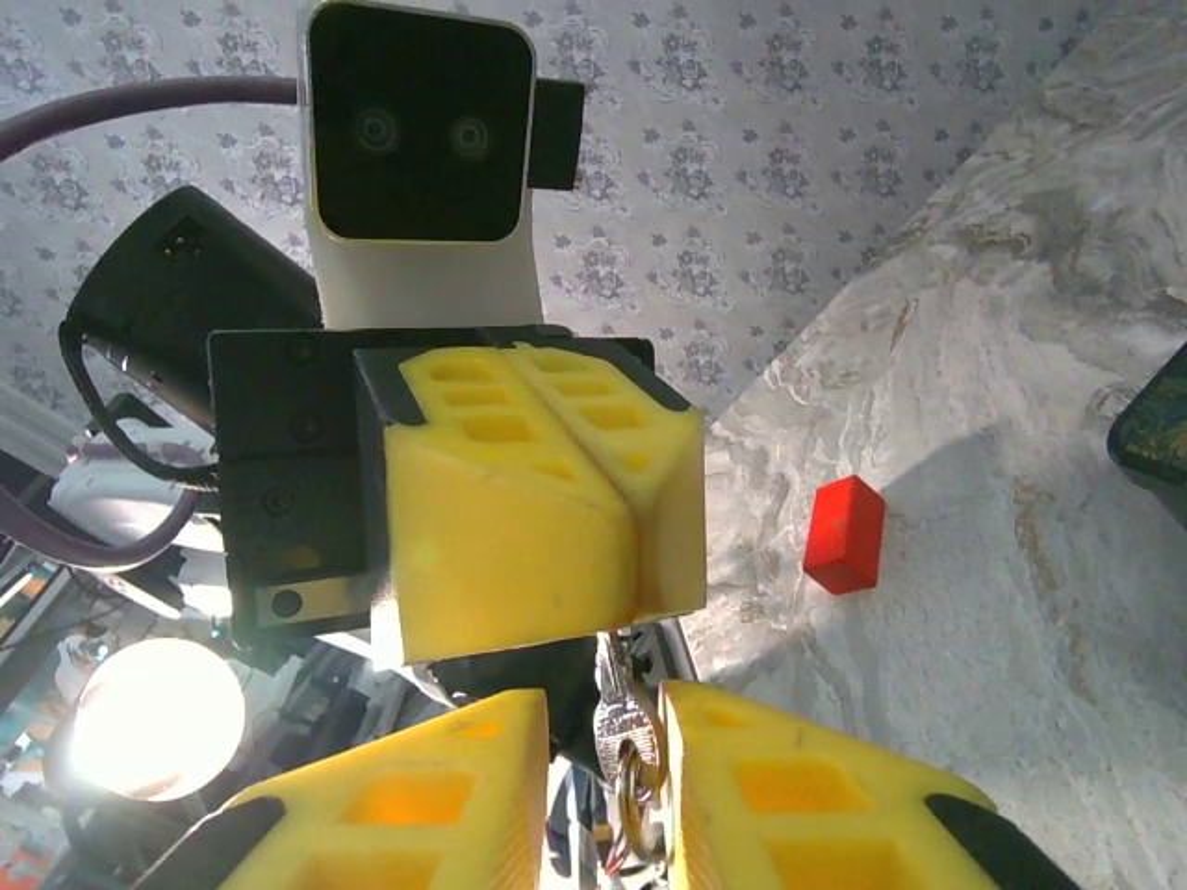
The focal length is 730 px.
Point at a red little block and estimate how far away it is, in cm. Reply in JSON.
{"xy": [842, 555], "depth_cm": 39.2}
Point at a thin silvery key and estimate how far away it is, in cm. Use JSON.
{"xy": [624, 714], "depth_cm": 42.2}
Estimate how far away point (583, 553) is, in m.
0.088
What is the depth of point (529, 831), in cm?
7.5
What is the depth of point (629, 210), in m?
0.637
